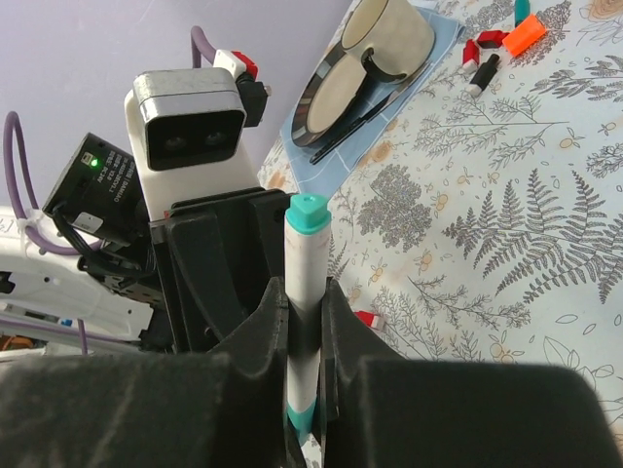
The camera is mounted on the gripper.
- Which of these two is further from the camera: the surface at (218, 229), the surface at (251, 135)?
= surface at (251, 135)
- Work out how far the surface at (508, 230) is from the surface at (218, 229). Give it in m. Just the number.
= 0.226
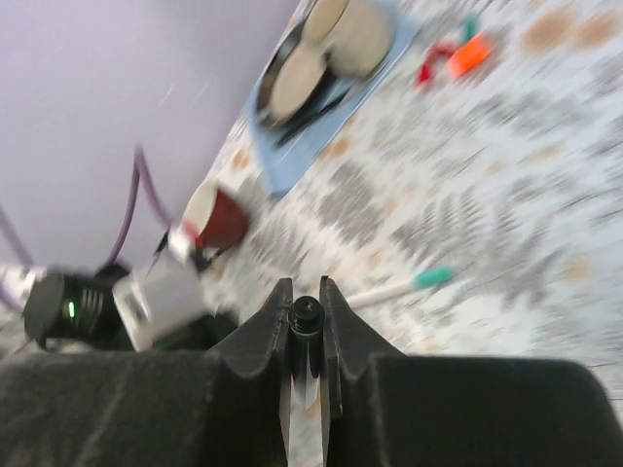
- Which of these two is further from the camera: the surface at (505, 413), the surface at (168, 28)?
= surface at (168, 28)
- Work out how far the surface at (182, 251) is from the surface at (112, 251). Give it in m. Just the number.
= 0.771
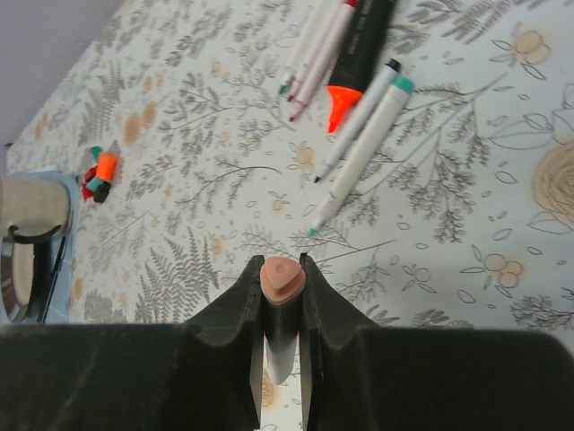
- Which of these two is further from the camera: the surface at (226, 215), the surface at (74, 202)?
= surface at (74, 202)
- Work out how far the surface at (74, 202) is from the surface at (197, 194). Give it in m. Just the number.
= 0.306
